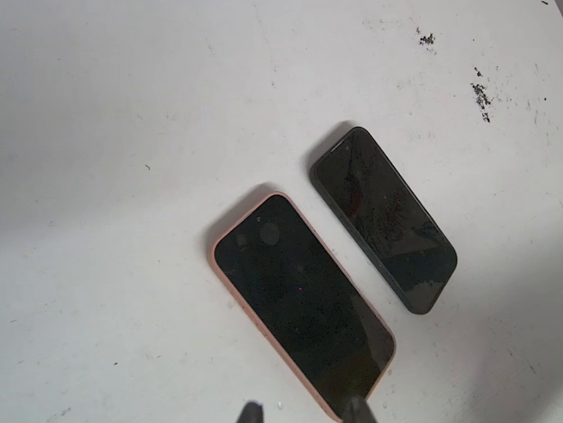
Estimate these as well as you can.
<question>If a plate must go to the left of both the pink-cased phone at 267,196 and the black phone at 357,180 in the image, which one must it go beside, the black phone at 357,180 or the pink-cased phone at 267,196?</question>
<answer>the pink-cased phone</answer>
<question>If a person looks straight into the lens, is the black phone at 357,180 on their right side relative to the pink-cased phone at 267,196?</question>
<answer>no</answer>
